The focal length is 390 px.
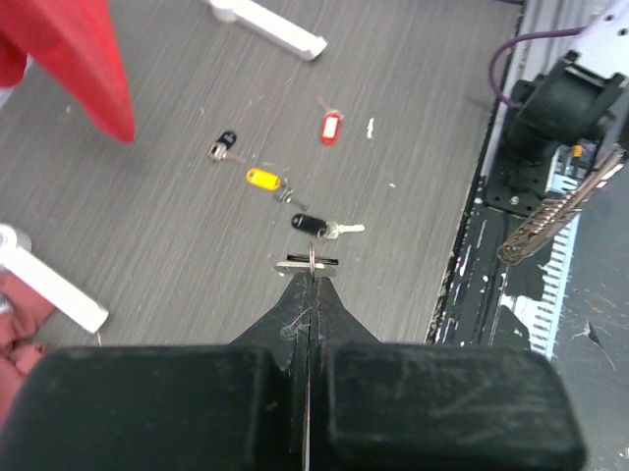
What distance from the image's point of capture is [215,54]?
59.2 cm

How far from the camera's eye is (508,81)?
54.8 centimetres

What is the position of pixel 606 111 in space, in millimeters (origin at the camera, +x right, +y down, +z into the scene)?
(284, -123, 370)

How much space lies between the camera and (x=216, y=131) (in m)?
0.55

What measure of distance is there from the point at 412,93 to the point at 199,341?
1.456 ft

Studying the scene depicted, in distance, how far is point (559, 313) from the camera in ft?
1.47

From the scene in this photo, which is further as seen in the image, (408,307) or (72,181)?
(72,181)

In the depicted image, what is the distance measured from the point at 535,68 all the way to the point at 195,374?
666 mm

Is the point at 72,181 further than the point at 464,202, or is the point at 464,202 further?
the point at 72,181

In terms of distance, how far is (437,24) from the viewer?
23.03 inches

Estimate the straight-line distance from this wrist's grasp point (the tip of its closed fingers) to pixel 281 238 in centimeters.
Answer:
35.1

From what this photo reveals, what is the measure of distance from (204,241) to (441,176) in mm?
324

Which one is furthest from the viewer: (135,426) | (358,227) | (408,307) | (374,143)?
(374,143)

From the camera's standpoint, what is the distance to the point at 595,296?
17.71 inches

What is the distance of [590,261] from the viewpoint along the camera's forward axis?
1.518 feet

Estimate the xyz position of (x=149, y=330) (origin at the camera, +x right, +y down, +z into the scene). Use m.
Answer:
(-0.204, 0.115, 0.473)

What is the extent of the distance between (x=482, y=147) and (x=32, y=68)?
69.8cm

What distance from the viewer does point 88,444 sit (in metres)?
0.03

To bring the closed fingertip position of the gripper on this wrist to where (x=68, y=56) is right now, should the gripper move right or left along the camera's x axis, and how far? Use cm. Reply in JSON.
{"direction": "left", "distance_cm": 19.1}

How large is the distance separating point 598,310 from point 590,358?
0.06 m

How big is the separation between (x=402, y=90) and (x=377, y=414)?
1.908 ft

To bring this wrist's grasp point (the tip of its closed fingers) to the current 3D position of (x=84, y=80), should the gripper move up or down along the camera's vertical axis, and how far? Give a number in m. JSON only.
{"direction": "up", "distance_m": 0.150}

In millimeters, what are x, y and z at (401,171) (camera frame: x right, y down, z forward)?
(116, -88, 516)

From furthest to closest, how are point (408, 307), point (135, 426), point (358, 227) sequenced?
1. point (358, 227)
2. point (408, 307)
3. point (135, 426)

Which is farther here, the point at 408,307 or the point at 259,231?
the point at 259,231

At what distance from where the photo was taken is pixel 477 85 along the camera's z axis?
21.58 inches

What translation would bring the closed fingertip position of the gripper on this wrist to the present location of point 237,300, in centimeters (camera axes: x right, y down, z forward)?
(-9.4, 6.2, 32.8)
